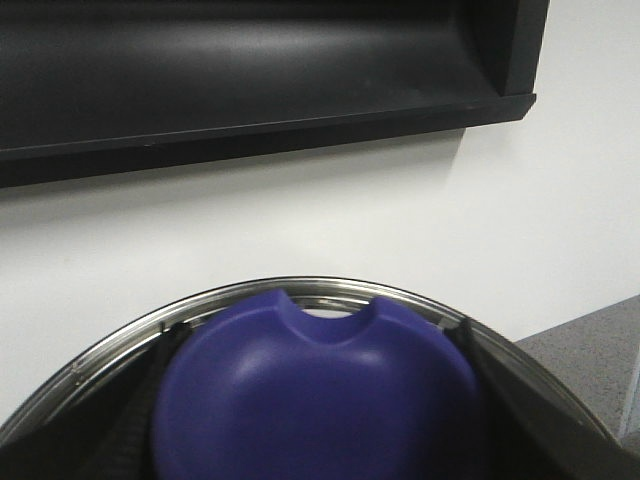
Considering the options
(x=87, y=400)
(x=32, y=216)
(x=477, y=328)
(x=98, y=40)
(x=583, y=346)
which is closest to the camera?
(x=87, y=400)

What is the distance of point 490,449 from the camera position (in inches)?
3.05

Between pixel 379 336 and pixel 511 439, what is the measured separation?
0.089 ft

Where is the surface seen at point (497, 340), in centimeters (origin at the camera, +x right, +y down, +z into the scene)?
(5.9, 4.0, 16.5)

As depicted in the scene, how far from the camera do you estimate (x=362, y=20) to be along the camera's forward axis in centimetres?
36.0

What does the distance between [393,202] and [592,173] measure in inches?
10.98

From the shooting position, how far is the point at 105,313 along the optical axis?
0.372 m

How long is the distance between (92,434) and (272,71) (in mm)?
290

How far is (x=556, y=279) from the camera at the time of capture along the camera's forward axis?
615 mm

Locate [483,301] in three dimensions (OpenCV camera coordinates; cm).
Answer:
(18.6, 9.3, 56.6)

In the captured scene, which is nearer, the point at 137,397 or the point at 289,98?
the point at 137,397

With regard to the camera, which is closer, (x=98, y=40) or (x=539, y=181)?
(x=98, y=40)

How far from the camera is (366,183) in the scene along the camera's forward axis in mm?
443

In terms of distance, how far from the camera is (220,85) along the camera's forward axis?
30.9 centimetres

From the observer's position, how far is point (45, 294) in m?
0.347

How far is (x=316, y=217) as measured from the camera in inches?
16.95

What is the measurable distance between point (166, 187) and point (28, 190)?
0.281ft

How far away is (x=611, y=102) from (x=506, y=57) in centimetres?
24.8

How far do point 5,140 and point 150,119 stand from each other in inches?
2.86

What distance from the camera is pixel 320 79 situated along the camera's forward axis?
33.9 cm

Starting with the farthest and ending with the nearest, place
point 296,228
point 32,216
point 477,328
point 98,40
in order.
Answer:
point 296,228 > point 32,216 > point 98,40 > point 477,328

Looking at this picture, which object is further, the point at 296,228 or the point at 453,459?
the point at 296,228

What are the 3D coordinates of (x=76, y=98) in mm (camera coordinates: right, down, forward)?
(-134, -67, 273)
